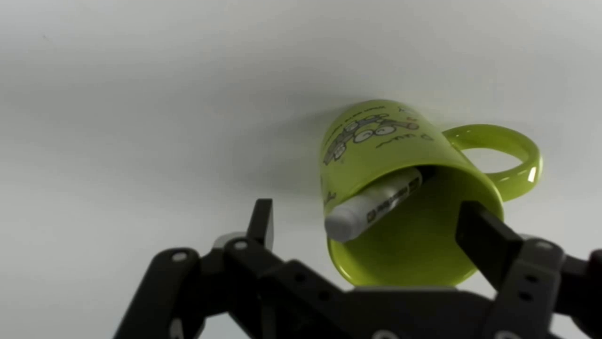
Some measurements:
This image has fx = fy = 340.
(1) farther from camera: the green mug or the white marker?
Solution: green mug
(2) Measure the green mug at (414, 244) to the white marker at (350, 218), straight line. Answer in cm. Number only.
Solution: 8.9
